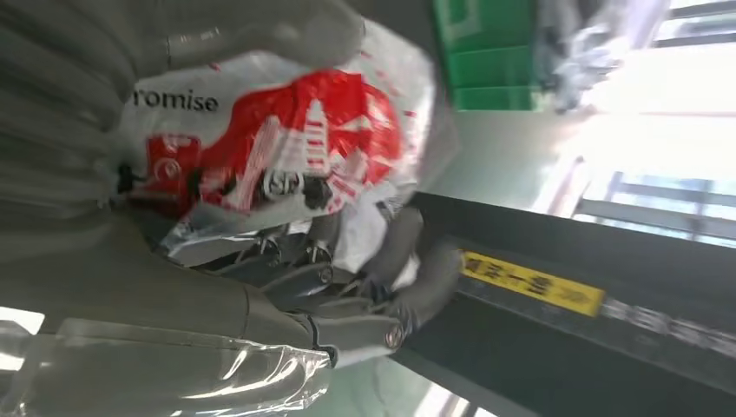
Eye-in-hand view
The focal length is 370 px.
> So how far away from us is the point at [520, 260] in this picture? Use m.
0.263 m
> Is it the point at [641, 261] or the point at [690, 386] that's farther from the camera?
the point at [641, 261]
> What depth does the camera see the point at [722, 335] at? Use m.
0.188 m
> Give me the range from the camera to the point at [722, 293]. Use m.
0.200 m
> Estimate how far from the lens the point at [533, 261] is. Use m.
0.259 m
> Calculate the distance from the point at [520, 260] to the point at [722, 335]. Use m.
0.108 m
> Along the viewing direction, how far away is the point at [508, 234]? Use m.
0.282 m
